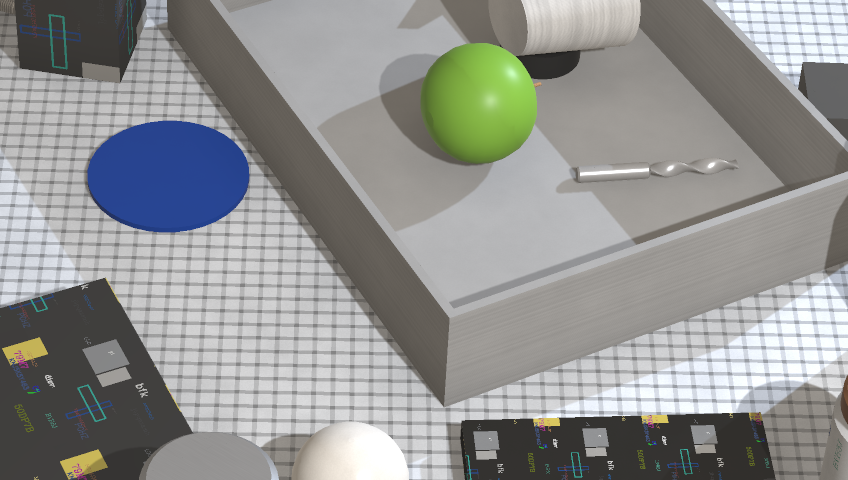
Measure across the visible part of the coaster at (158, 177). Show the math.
Actual size ≈ 10.4 cm
Edges: (87, 177), (248, 177)
Size in pixels = 248 - 87 = 161 px
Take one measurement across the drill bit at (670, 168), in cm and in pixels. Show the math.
Actual size ≈ 10.7 cm
Edges: (576, 174), (737, 164)
Size in pixels = sqrt((737 - 576)^2 + (174 - 164)^2) = 161 px
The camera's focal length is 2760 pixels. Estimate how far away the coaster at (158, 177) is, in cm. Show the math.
Depth = focal length * actual size / size in pixels = 2760 * 10.4 / 161 = 178.3 cm
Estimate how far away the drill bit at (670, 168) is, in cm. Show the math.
Depth = focal length * actual size / size in pixels = 2760 * 10.7 / 161 = 183.4 cm
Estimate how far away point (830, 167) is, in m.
1.743
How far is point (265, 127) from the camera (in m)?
1.782
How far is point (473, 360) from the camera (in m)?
1.633
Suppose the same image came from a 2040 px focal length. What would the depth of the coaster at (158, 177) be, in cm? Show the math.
Depth = focal length * actual size / size in pixels = 2040 * 10.4 / 161 = 131.8 cm
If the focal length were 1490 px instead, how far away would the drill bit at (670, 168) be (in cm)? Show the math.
Depth = focal length * actual size / size in pixels = 1490 * 10.7 / 161 = 99.0 cm
